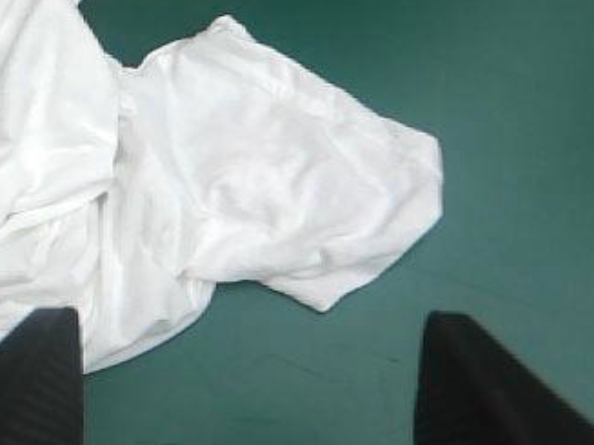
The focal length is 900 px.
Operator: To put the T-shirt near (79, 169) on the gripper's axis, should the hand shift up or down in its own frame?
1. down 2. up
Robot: 1.
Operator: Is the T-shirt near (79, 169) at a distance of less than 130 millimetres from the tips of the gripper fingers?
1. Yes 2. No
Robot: 2.
